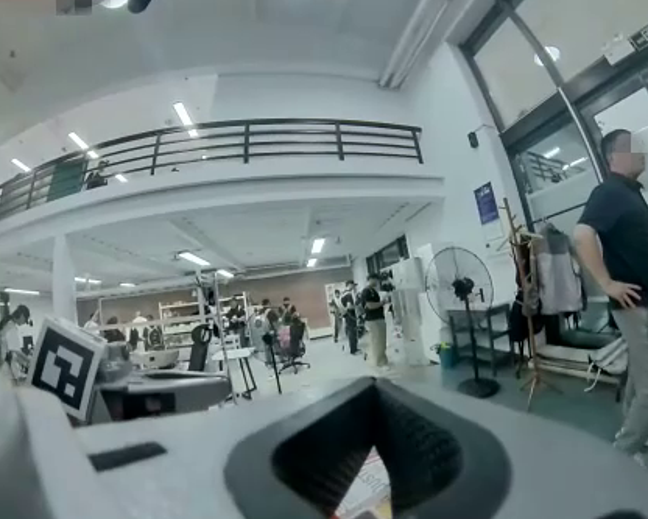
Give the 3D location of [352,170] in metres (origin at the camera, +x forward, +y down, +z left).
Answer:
(2.847, -1.114, -0.332)

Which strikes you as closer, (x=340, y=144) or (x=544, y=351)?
(x=544, y=351)

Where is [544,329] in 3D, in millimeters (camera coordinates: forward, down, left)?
(1793, 775, -2347)

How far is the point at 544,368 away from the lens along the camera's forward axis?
5.080ft

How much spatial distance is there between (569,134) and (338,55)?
11.802 feet

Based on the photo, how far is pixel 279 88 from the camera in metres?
3.364

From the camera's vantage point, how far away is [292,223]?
4275 millimetres

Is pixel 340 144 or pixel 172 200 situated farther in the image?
pixel 340 144

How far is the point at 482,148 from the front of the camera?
2.231m

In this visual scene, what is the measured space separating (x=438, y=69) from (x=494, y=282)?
3.228 m

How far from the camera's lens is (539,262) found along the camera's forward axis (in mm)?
1501

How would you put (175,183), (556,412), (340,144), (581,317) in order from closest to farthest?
(556,412)
(581,317)
(175,183)
(340,144)

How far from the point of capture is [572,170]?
1.410 meters

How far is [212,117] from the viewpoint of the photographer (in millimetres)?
3142

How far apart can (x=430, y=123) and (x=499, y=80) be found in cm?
121.5

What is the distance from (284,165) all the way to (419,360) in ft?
11.037

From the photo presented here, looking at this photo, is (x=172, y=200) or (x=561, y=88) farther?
(x=172, y=200)

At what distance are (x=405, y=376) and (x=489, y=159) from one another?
2.886 metres

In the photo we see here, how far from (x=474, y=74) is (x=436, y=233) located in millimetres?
2451

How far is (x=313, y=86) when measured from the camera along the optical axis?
11.345 feet

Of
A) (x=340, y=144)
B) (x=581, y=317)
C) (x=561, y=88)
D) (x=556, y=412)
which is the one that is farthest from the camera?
(x=340, y=144)

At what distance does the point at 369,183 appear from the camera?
9.600 ft

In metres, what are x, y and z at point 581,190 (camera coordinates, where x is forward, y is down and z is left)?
(1.347, -0.689, -2.345)
